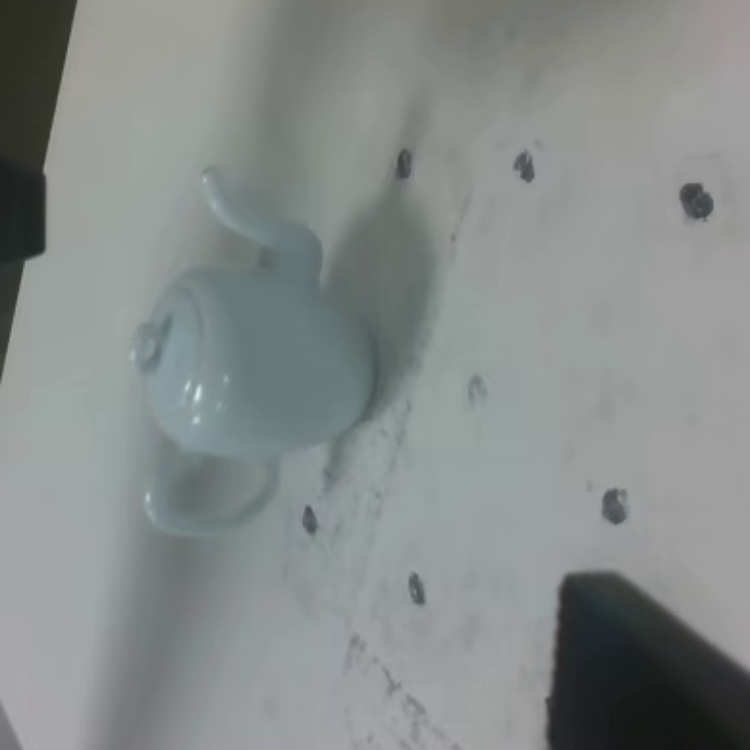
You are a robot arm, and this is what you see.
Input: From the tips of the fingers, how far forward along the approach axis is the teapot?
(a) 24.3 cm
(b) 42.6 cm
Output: a
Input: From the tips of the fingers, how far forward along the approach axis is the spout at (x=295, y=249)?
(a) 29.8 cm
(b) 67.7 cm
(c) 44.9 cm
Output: a
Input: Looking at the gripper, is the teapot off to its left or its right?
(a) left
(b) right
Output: b
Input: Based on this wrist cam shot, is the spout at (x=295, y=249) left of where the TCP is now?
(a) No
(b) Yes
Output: a
